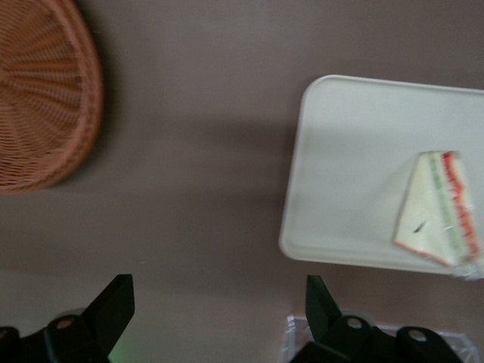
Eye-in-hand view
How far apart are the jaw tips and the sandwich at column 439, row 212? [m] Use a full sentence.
The sandwich at column 439, row 212 lies roughly 0.32 meters from the fingertips.

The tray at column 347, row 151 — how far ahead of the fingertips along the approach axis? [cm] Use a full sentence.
The forward distance from the fingertips along the tool axis to the tray at column 347, row 151 is 24 centimeters.

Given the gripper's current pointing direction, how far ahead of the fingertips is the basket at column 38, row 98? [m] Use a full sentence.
The along-axis distance from the fingertips to the basket at column 38, row 98 works out to 0.23 meters.

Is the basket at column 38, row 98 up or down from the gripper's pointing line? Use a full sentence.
In gripper coordinates, pointing straight at the basket at column 38, row 98 requires the gripper to move up.

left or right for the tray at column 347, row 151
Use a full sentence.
Relative to my fingers, the tray at column 347, row 151 is on my right.

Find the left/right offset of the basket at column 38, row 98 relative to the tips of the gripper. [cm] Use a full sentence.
The side-to-side move that centers the gripper on the basket at column 38, row 98 is 25 centimeters left.

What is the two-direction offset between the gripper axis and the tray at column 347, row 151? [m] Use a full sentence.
The alignment correction needed for the tray at column 347, row 151 in the tool frame is 0.15 meters right and 0.06 meters up.

